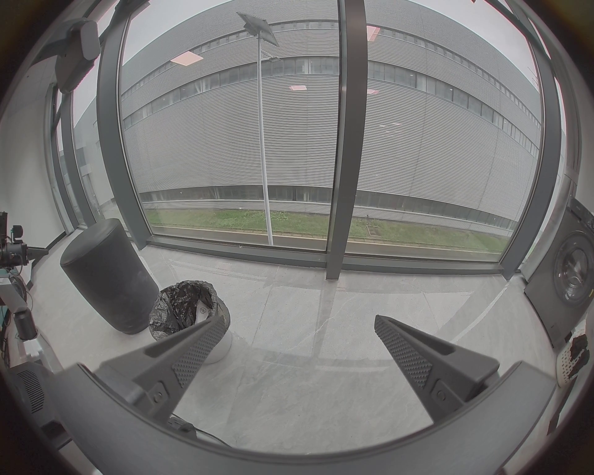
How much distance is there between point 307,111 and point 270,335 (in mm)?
889

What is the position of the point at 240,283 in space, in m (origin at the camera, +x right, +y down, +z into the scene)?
(-0.281, 0.227, 0.764)

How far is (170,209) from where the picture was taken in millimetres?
920

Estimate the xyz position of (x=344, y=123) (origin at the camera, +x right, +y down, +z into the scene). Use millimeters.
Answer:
(150, -355, 418)

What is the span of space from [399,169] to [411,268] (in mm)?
530

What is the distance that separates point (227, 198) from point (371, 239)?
0.811m

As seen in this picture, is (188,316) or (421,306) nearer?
(188,316)

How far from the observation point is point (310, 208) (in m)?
0.778

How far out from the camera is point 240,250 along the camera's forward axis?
2.990 feet

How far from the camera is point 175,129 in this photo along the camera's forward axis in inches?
24.33

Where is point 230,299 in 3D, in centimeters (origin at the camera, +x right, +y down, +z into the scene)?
(-30.5, 28.1, 68.5)

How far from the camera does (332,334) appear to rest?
1.814 feet

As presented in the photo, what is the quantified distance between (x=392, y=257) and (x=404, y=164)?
505 mm

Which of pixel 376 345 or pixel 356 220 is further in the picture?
pixel 356 220

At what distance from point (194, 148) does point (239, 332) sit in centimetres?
89.6

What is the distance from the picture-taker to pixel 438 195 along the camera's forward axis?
61.8cm

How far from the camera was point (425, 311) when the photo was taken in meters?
0.579

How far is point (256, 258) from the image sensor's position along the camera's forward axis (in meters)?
0.887

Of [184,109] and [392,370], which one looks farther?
[184,109]

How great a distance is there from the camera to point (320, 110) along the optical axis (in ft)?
1.733

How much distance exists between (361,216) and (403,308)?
48.1 cm
